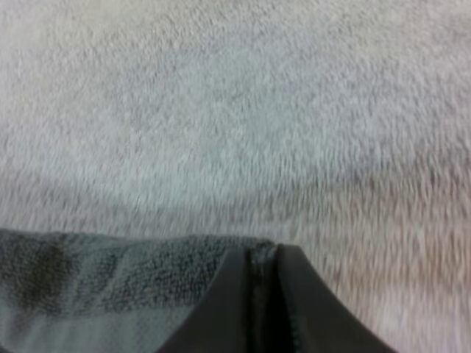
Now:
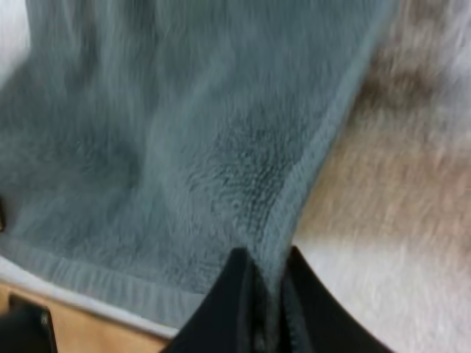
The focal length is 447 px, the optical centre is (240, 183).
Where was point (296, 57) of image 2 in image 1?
out of view
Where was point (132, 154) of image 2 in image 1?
out of view
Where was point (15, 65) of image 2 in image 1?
out of view
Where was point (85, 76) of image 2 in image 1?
out of view
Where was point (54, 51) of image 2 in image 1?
out of view
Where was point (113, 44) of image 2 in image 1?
out of view
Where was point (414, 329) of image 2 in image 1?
out of view
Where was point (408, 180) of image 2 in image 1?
out of view
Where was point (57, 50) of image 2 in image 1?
out of view
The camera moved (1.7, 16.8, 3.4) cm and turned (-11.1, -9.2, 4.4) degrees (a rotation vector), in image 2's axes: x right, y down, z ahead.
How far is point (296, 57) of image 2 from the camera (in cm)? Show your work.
Match in image 1: out of view, so can't triangulate
Estimated depth ≈ 21.5 cm
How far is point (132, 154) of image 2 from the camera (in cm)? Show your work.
Match in image 1: out of view, so can't triangulate
Estimated depth ≈ 30.8 cm
